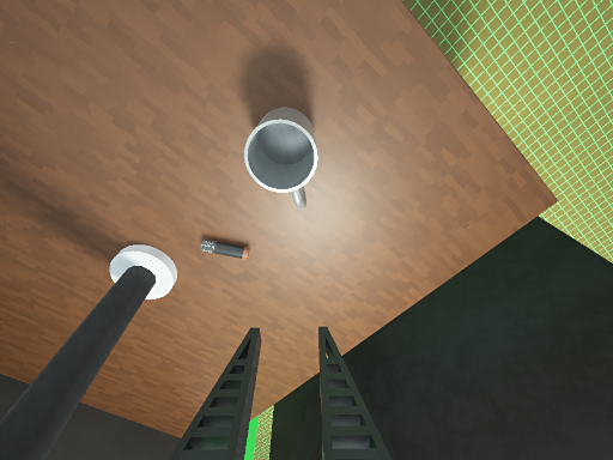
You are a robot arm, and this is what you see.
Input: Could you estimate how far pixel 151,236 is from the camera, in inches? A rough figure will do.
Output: 16
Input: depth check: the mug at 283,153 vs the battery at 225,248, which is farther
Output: battery
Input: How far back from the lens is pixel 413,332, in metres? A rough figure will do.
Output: 0.69
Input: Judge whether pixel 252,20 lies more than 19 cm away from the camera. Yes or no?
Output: Yes
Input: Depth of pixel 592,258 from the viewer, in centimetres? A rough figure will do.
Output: 49
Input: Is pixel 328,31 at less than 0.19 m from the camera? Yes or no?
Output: No
